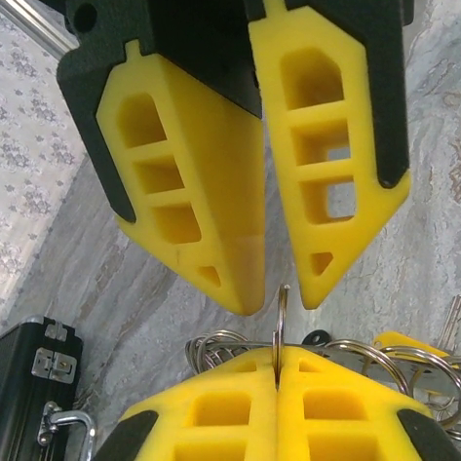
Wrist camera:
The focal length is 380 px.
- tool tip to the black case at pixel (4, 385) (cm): 34.6
